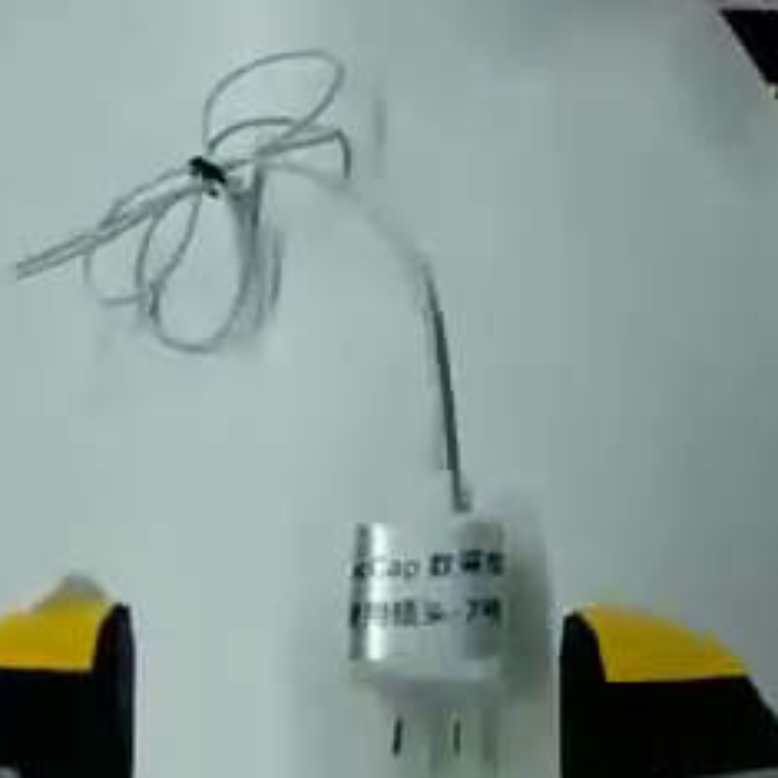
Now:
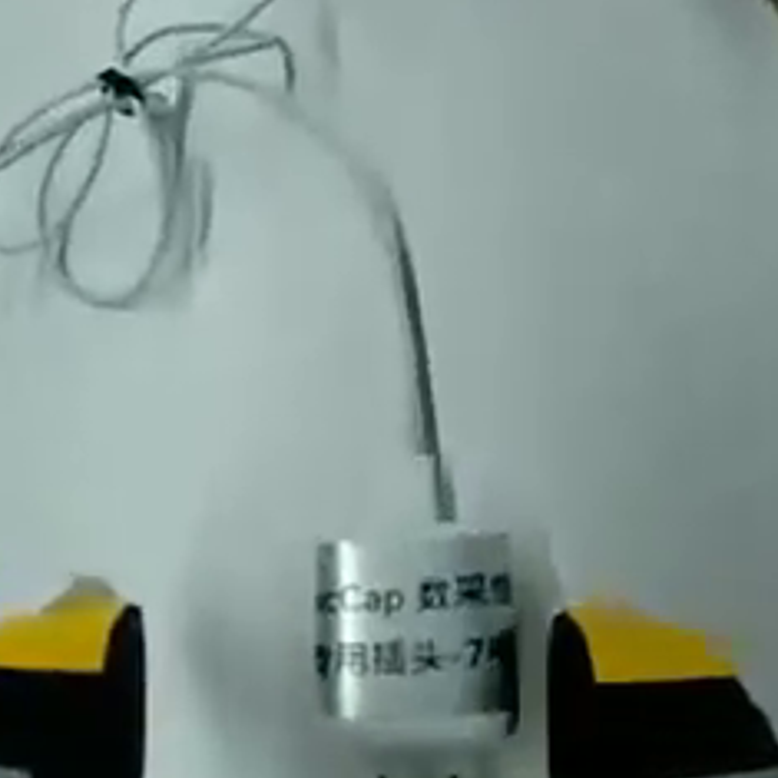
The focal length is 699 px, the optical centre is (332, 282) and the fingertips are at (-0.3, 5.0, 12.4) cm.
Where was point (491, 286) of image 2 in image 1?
[509, 339]
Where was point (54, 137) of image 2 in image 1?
[151, 213]
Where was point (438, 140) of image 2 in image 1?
[470, 219]
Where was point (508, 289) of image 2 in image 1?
[522, 341]
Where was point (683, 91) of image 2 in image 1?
[687, 173]
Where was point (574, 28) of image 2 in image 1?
[590, 120]
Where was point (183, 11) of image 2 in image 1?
[259, 106]
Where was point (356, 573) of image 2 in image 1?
[384, 548]
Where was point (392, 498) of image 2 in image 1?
[417, 496]
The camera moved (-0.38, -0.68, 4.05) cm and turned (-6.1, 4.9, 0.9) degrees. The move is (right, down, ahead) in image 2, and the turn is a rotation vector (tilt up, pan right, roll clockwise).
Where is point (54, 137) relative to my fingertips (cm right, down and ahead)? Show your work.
Same point in image 1: (151, 213)
Lens distortion: too large to triangulate
Depth ≈ 21.4 cm
Right of the camera ≈ -9.2 cm
Down from the camera ≈ -4.8 cm
Offset = (right, down, depth) − fingertips = (-9.2, -4.8, 21.4) − (-0.3, 5.0, 12.4) = (-8.9, -9.8, 9.0) cm
Between the fingers? no
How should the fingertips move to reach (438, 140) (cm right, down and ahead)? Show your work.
Same point in image 1: (470, 219)
Lens distortion: small
Without the rotation = (470, 219) rotated by (6.1, -4.9, -0.9) degrees = (409, 143)
Disparity in x = 409 − 438 = -29 px
Pixels from centre = 409 − 332 = 77 px
Depth = (focal length × move right − pixels from centre × move ahead) ÷ disparity = (699 × (-0.38) − 77 × 4.05) ÷ (-29) = (-265.62 − 311.85) ÷ (-29) = -577.47 ÷ (-29) = 19.9 cm
Right of the camera = (x − centre x) × depth ÷ focal length = (438 − 332) × 19.9 ÷ 699 = 3.0 cm
Down from the camera = (y − centre y) × depth ÷ focal length = (140 − 282) × 19.9 ÷ 699 = -4.0 cm
Offset = (right, down, depth) − fingertips = (3.0, -4.0, 19.9) − (-0.3, 5.0, 12.4) = (3.3, -9.0, 7.5) cm
Between the fingers? no
